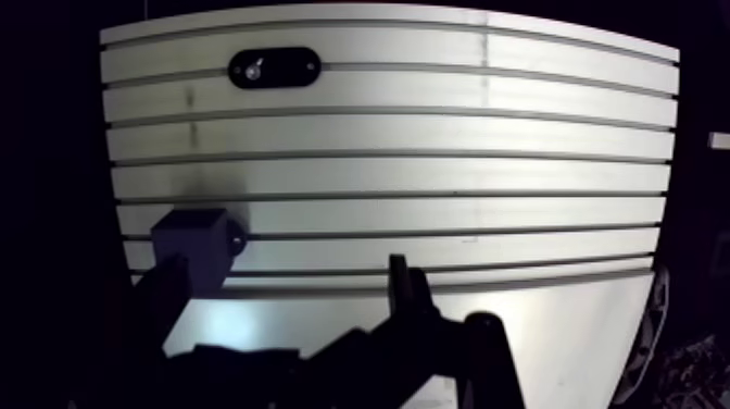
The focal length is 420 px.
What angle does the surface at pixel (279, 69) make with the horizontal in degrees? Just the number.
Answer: 3
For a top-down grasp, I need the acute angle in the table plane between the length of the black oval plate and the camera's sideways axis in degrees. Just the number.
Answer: 0
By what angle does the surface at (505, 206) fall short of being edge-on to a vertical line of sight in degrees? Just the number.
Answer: 90
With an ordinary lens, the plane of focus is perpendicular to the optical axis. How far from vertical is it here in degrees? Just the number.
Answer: 73
